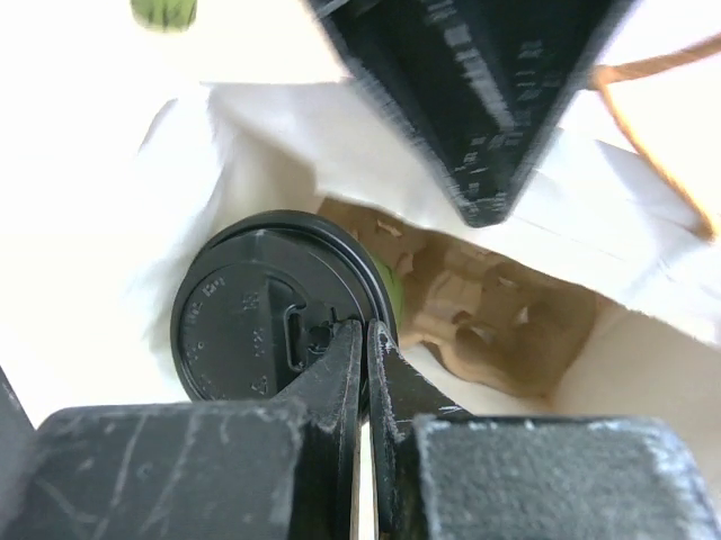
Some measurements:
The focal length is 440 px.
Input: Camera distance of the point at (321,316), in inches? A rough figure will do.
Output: It's 6 in away.
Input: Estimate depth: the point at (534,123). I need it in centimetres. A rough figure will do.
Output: Roughly 10 cm.
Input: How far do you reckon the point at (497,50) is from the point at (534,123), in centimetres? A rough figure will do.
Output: It's about 2 cm.
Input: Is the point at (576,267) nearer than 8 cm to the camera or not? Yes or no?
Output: No
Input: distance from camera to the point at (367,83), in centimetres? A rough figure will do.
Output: The depth is 10 cm.
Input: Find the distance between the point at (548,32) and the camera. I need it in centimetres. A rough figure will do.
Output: 9 cm from the camera.
